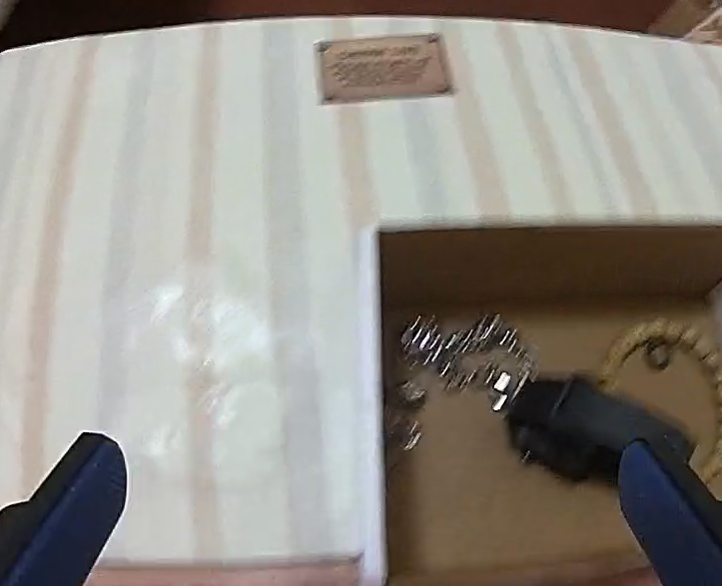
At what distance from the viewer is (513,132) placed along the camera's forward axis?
31.7 cm

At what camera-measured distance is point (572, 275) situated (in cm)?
24.6

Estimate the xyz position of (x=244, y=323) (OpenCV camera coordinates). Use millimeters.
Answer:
(-53, 14, 273)

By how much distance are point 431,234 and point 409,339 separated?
65 mm

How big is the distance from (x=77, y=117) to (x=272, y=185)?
5.27 inches

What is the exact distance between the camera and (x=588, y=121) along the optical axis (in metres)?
0.321

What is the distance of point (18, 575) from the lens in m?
0.069

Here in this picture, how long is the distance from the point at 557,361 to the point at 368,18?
9.29 inches

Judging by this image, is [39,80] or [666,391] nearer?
[666,391]

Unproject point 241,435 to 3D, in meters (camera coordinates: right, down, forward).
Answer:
(-0.051, 0.061, 0.252)

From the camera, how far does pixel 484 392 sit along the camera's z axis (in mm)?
258

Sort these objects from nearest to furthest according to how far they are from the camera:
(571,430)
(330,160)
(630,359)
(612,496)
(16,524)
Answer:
1. (16,524)
2. (571,430)
3. (612,496)
4. (630,359)
5. (330,160)

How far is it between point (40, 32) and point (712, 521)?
4.122ft

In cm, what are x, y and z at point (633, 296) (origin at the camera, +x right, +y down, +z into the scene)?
(12.7, 0.3, 26.7)

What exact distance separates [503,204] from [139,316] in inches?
7.30

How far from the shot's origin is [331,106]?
12.78 inches

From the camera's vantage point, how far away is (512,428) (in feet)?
0.807

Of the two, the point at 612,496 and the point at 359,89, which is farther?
the point at 359,89

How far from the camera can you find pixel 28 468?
0.796 feet

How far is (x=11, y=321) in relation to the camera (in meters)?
0.272

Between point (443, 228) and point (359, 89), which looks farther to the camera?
point (359, 89)

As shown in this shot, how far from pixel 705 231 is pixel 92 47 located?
0.366m

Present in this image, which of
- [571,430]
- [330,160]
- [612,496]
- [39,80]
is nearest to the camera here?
[571,430]
